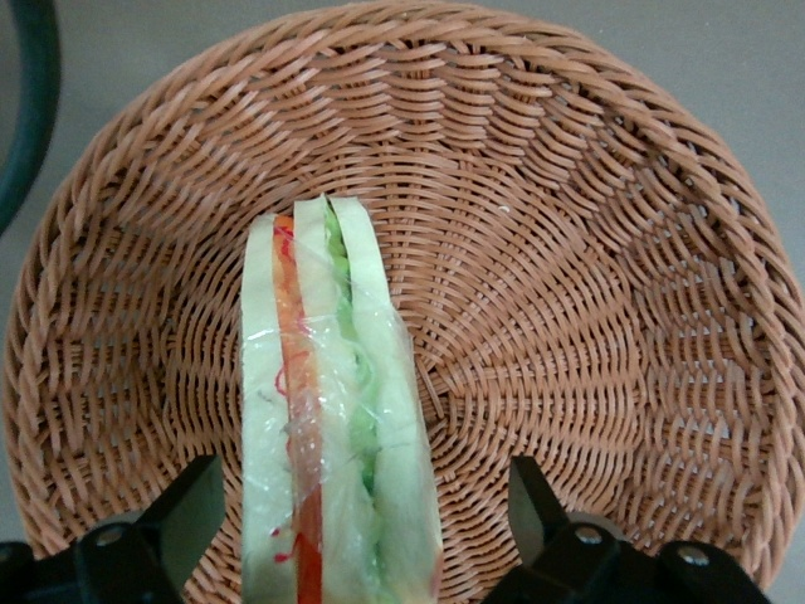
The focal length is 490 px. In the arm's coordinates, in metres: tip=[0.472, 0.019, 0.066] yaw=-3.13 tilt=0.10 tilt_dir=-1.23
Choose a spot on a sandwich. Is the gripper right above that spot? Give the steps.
Sandwich: pixel (333, 415)
Where the gripper would land: (369, 464)
Gap right in the picture ~ -0.006 m
Gap up in the picture ~ 0.026 m
Picture right, in the arm's axes = (cos(yaw), sin(yaw)) = (cos(-3.13), sin(-3.13)) = (-1.000, -0.012)
Picture up, in the arm's axes = (-sin(yaw), cos(yaw)) = (0.012, -1.000)
Move = gap right * picture right + gap up * picture up = -0.006 * (-1.000, -0.012) + 0.026 * (0.012, -1.000) = (0.006, -0.026) m
Target = tip + move = (0.472, 0.019) + (0.006, -0.026) = (0.478, -0.007) m
Length of the move = sqrt(0.006**2 + (-0.026)**2) = 0.027 m
Lined up (within 0.02 m)? 0.027 >= 0.02, so no
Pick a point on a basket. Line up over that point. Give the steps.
Basket: pixel (567, 253)
Where the gripper would land: (369, 464)
Gap right in the picture ~ 0.080 m
Gap up in the picture ~ 0.072 m
Picture right, in the arm's axes = (cos(yaw), sin(yaw)) = (cos(-3.13), sin(-3.13)) = (-1.000, -0.012)
Picture up, in the arm's axes = (-sin(yaw), cos(yaw)) = (0.012, -1.000)
Move = gap right * picture right + gap up * picture up = 0.080 * (-1.000, -0.012) + 0.072 * (0.012, -1.000) = (-0.079, -0.073) m
Target = tip + move = (0.472, 0.019) + (-0.079, -0.073) = (0.393, -0.054) m
Length of the move = sqrt((-0.079)**2 + (-0.073)**2) = 0.108 m
Lined up before the move (within 0.02 m)? 0.108 >= 0.02, so no
